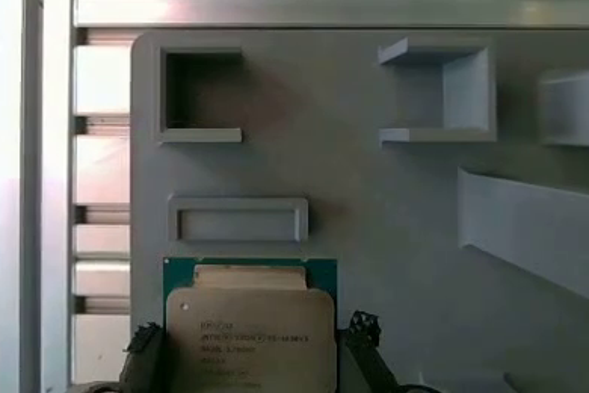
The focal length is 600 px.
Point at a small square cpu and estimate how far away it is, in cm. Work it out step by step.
Position in the image: (251, 324)
Edges: (174, 359), (336, 359)
Span in pixels = 336 - 174 = 162 px
Physical span ≈ 4.1 cm
Distance from the camera = focal length · physical span / span in pixels = 600 · 4.1 / 162 = 15.2 cm
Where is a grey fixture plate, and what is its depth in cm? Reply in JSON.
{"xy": [311, 99], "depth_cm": 25.8}
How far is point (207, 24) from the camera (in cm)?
26.6
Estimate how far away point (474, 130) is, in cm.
21.8
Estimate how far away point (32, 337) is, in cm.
26.7
